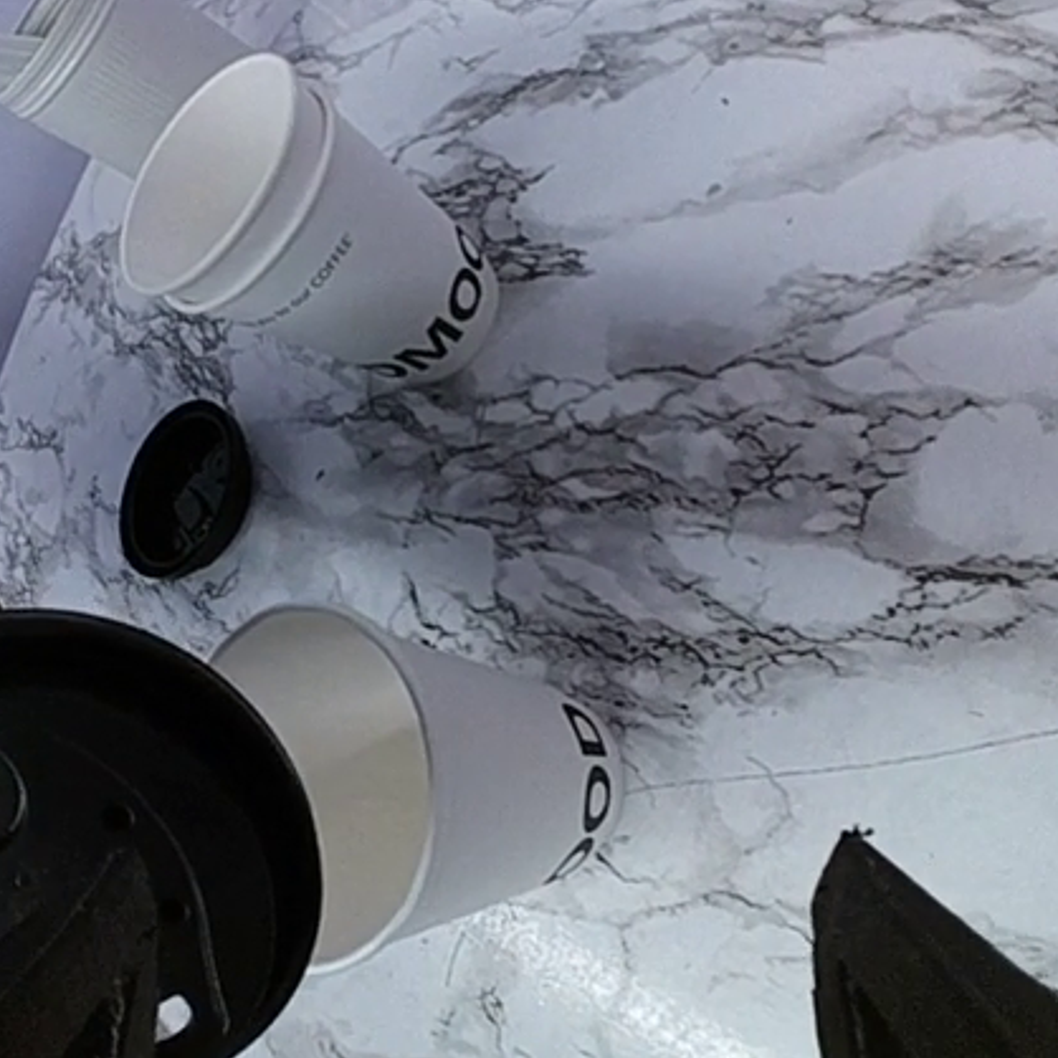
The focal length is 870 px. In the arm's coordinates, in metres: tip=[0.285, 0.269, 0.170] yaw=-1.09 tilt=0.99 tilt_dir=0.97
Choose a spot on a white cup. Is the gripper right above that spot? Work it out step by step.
White cup: pixel (272, 218)
Spot straight below the gripper: (819, 820)
Error right in the image ~ -0.101 m
Error up in the image ~ 0.169 m
Image right, in the arm's axes = (cos(yaw), sin(yaw)) = (cos(-1.09), sin(-1.09)) = (0.462, -0.887)
Image up, in the arm's axes = (-sin(yaw), cos(yaw)) = (0.887, 0.462)
Move = error right * image right + error up * image up = -0.101 * (0.462, -0.887) + 0.169 * (0.887, 0.462) = (0.103, 0.168) m
New position = tip + move = (0.285, 0.269) + (0.103, 0.168) = (0.388, 0.437) m
Distance to move = sqrt(0.103**2 + 0.168**2) = 0.197 m
Lined up (within 0.02 m)? 0.197 >= 0.02, so no
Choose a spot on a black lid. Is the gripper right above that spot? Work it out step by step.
Black lid: pixel (186, 497)
Spot straight below the gripper: (819, 820)
Error right in the image ~ -0.289 m
Error up in the image ~ 0.157 m
Image right, in the arm's axes = (cos(yaw), sin(yaw)) = (cos(-1.09), sin(-1.09)) = (0.462, -0.887)
Image up, in the arm's axes = (-sin(yaw), cos(yaw)) = (0.887, 0.462)
Move = error right * image right + error up * image up = -0.289 * (0.462, -0.887) + 0.157 * (0.887, 0.462) = (0.006, 0.329) m
New position = tip + move = (0.285, 0.269) + (0.006, 0.329) = (0.291, 0.598) m
Distance to move = sqrt(0.006**2 + 0.329**2) = 0.329 m
Lined up (within 0.02 m)? 0.329 >= 0.02, so no
